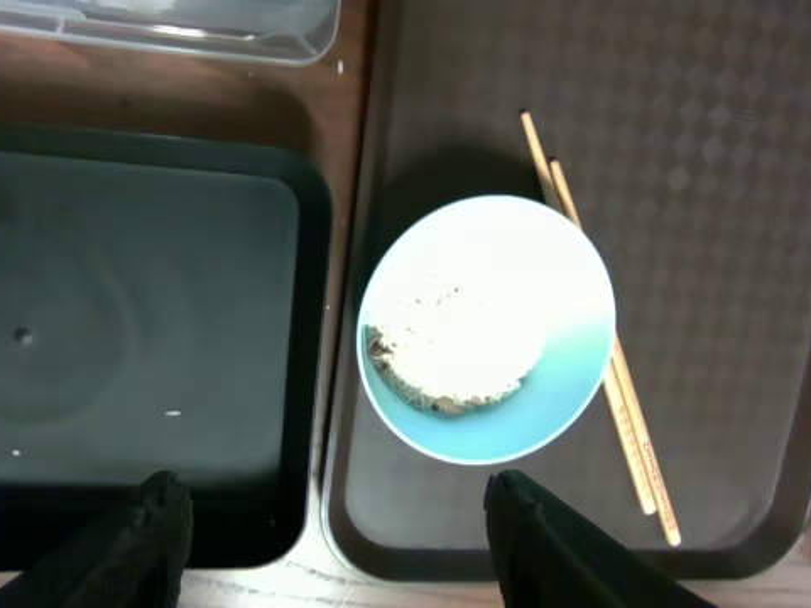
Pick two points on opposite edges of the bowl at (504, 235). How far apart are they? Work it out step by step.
Real size ≈ 12.0 cm
Edge pixels: (424, 453), (547, 206)
Size in the image = √((547 - 424)² + (453 - 206)²) = 276 px
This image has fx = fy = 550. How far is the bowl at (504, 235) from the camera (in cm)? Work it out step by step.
Distance from the camera = focal length × real size / size in the image = 550 × 12.0 / 276 = 23.9 cm
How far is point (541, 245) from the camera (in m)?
0.253
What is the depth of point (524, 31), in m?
0.269
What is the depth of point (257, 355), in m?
0.272
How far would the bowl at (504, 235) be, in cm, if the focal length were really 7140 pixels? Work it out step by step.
Distance from the camera = focal length × real size / size in the image = 7140 × 12.0 / 276 = 310.4 cm
